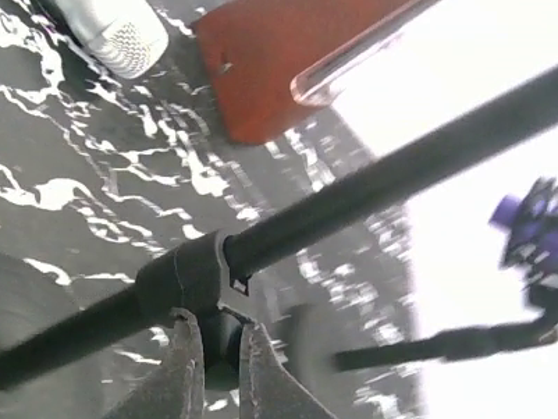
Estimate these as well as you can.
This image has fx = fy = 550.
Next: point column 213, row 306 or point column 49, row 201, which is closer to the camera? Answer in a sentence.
Point column 213, row 306 is nearer the lens.
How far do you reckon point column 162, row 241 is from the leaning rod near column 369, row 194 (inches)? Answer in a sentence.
That's roughly 9.4 in.
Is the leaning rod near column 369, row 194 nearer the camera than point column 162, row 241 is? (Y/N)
Y
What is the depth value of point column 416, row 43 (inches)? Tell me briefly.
Somewhere near 26.5 in.
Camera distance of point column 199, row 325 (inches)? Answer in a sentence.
I'd estimate 5.5 in.
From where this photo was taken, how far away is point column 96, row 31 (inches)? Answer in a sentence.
It's 12.5 in away.
